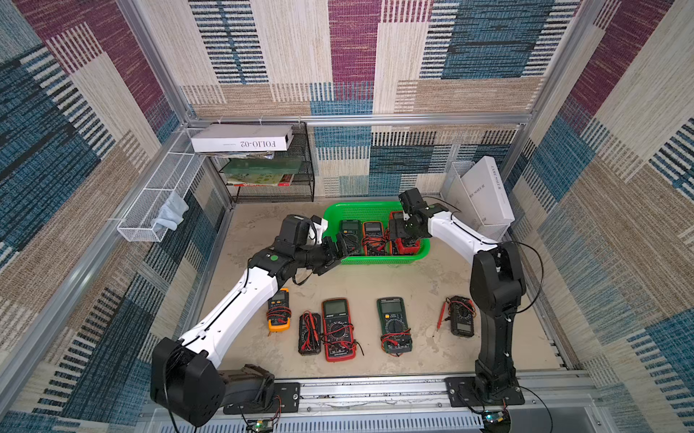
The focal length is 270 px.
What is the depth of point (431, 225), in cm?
69.8
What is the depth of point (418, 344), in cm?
84.3
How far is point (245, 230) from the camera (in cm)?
113.9
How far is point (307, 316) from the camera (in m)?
0.86
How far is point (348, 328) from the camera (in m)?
0.84
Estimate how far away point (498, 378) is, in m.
0.64
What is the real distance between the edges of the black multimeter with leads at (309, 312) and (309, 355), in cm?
12.2
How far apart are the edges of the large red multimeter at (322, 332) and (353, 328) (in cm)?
9.5
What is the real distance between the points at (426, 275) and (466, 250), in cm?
41.3
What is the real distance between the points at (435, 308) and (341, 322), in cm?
31.8
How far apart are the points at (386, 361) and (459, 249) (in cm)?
42.2
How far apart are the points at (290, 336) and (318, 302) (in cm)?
13.8
